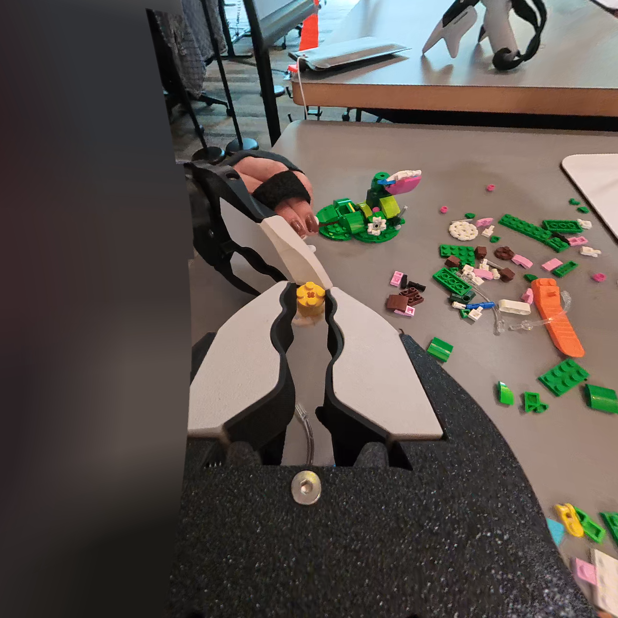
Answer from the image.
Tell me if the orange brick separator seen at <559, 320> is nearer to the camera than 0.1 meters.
No.

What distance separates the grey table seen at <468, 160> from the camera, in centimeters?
36.2 centimeters, roughly.

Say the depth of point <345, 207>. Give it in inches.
About 11.9 inches from the camera.

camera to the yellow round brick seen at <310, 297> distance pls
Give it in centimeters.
Its depth is about 14.1 centimeters.

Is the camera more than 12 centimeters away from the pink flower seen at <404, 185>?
Yes.

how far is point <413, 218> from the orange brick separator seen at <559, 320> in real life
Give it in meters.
Around 0.170 meters.

